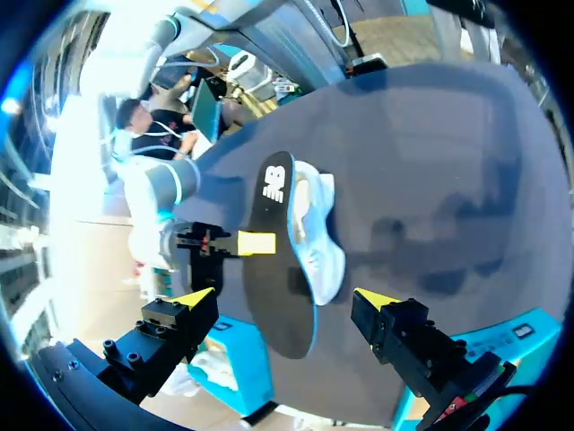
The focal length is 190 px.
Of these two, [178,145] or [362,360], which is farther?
[178,145]

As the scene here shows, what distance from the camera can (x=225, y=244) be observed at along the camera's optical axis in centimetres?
21.3

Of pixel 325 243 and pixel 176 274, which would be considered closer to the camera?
pixel 325 243

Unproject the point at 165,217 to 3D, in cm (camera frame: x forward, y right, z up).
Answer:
(32.9, -24.3, 0.4)

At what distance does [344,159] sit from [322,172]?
6.0 cm

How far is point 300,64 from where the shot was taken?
0.566 metres

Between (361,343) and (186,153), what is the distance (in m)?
1.375

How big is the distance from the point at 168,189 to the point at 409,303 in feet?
1.314

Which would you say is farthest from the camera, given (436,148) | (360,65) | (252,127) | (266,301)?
(360,65)

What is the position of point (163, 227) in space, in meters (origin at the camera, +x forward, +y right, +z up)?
(0.282, -0.213, -0.014)

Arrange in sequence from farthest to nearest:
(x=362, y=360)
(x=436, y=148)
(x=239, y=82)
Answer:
(x=239, y=82)
(x=362, y=360)
(x=436, y=148)

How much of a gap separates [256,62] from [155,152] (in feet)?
3.526

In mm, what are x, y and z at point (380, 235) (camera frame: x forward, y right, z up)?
(337, 185, -31)

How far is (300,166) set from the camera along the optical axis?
33.7cm

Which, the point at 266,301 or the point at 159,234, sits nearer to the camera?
the point at 266,301

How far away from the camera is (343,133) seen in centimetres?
39.3

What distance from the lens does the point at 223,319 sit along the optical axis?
551 millimetres

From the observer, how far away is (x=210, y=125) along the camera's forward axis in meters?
0.948

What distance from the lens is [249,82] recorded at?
4.385ft

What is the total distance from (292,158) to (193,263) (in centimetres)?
18.8

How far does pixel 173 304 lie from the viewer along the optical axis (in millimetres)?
71

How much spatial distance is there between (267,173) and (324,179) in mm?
176

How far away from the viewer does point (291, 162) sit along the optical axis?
0.750 feet
